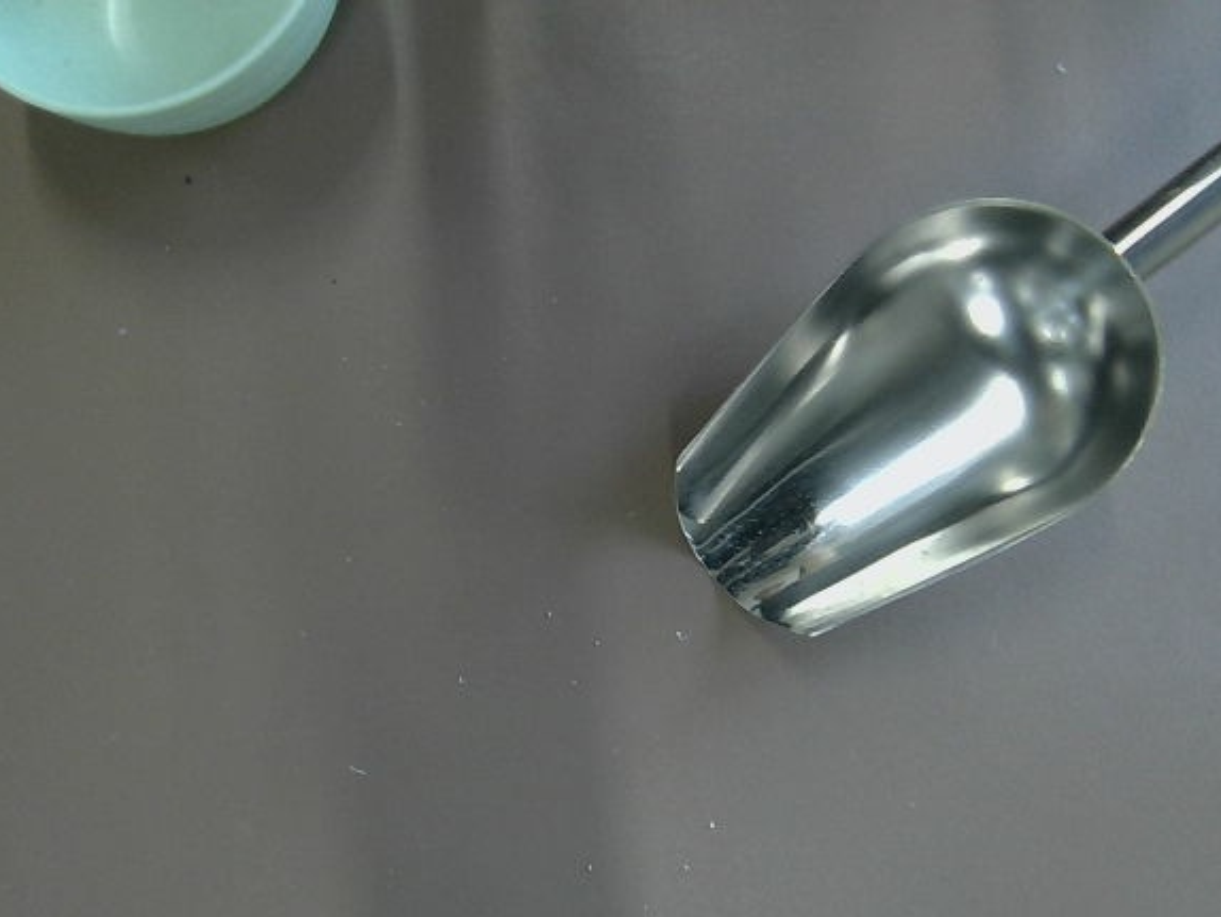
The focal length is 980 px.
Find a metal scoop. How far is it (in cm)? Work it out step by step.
Location: (962, 388)
Opposite edges: (925, 215), (1072, 510)
Span in pixels = √((1072 - 925)² + (510 - 215)²) = 330 px
Physical span ≈ 9.9 cm
Distance = focal length · physical span / span in pixels = 980 · 9.9 / 330 = 29.4 cm
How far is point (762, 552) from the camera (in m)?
0.31
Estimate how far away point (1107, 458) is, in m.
0.29
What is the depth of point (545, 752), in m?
0.33
